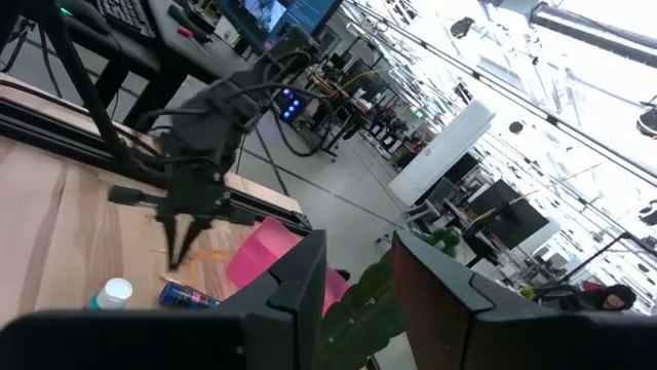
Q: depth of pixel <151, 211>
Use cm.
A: About 60.8 centimeters.
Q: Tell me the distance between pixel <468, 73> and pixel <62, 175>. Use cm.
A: ~535.5 centimeters
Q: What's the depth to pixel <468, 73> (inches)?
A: About 195.0 inches.
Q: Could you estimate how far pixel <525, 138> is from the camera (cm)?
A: Pixel <525, 138> sits about 478.9 centimeters away.
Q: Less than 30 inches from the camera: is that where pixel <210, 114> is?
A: Yes.
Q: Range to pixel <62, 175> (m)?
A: The depth is 0.530 meters.
